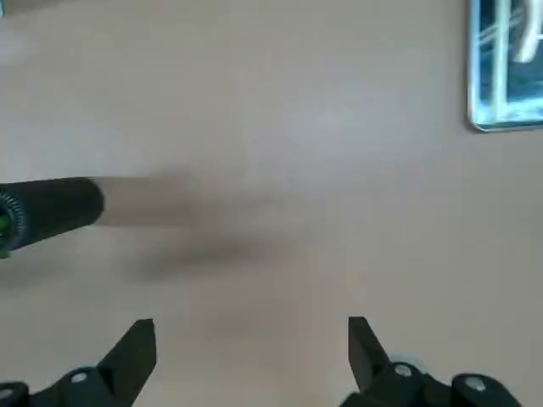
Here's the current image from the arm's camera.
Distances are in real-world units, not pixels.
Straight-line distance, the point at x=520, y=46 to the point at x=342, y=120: thirty-one centimetres.
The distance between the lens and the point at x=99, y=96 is sixty centimetres.
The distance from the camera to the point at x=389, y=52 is fifty-six centimetres.
